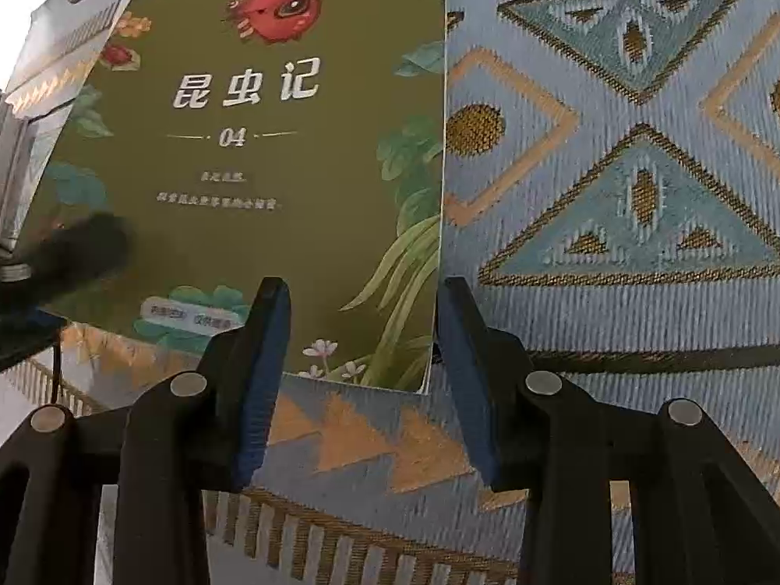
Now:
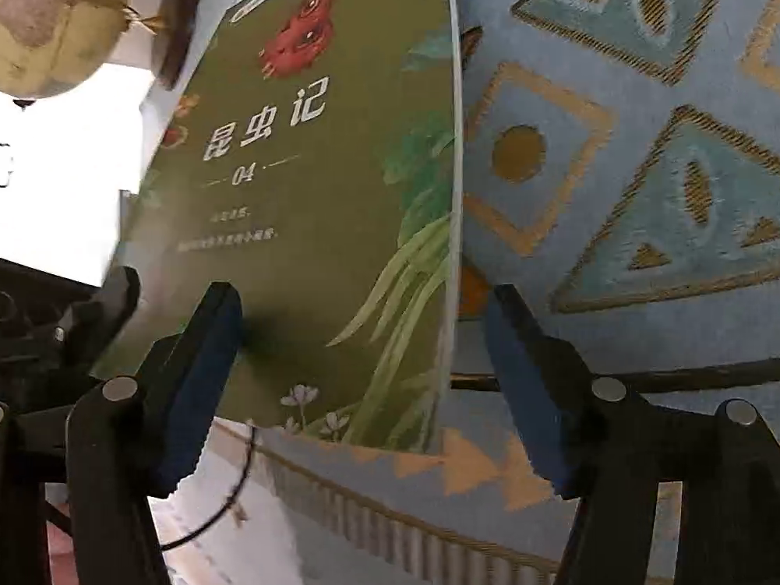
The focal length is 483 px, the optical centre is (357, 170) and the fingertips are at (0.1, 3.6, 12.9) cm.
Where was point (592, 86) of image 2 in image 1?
[563, 88]
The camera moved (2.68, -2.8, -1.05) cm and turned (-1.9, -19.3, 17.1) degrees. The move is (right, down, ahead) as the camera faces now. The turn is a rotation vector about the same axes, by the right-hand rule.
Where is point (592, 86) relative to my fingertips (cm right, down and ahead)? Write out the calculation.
Match in image 1: (563, 88)
Lens distortion: large, but it mostly cancels out here
With the camera's turn undone = (563, 88) rotated by (1.9, 19.3, -17.1) degrees = (750, -48)
Shift in x = 750 - 592 = 158 px
Pixels from centre = 750 - 357 = 393 px
Depth = (focal length * move right - pixels from centre * move ahead) / shift = (483 * 2.68 - 393 * (-1.05)) / 158 = (1294.44 - (-412.65)) / 158 = 1707.09 / 158 = 10.8 cm
Right of the camera ~ 5.8 cm
Down from the camera ~ -2.1 cm
Offset = (right, down, depth) - fingertips = (5.8, -2.1, 10.8) - (0.1, 3.6, 12.9) = (5.7, -5.7, -2.1) cm
Between the fingers? no
